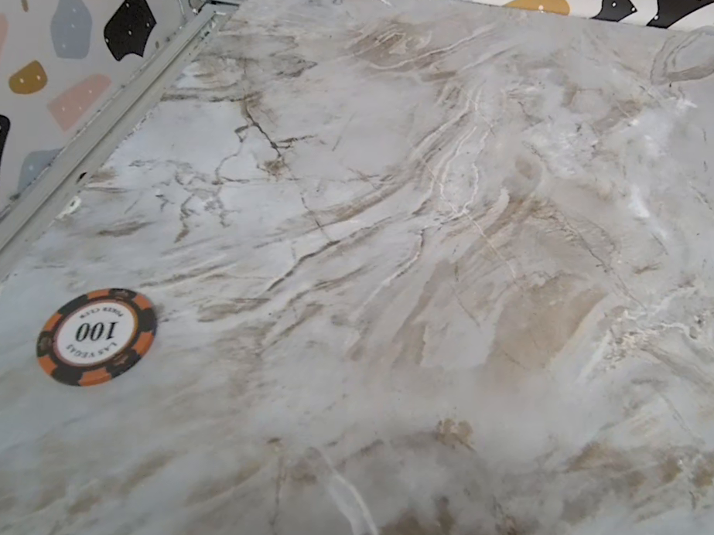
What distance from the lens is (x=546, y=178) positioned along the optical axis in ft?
0.83

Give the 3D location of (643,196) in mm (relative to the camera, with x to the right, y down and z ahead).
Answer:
(141, -32, 241)

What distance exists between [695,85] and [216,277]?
11.91 inches

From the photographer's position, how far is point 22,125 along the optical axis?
33.7 cm

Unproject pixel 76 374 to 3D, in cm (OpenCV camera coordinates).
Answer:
(-9.7, 3.6, 19.6)

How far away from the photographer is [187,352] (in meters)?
0.20

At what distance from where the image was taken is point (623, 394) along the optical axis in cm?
17.4

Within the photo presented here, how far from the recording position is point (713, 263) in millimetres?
211

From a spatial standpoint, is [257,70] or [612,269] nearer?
[612,269]

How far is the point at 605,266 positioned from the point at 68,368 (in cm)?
21.2

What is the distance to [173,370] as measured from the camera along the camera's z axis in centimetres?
19.4

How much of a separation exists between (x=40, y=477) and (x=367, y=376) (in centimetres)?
10.5

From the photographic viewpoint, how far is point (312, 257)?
0.23 m

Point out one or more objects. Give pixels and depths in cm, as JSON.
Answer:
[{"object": "poker chip", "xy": [99, 335], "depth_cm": 20.7}]

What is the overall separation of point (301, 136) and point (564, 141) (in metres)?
0.14

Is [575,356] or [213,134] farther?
[213,134]

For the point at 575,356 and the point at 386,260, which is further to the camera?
the point at 386,260

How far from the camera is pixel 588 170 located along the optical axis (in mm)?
255
